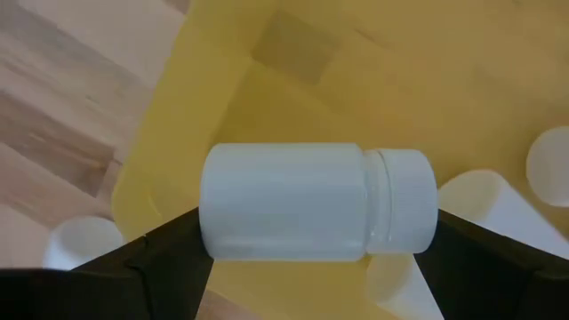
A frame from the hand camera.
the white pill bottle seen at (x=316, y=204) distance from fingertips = 2.7 cm
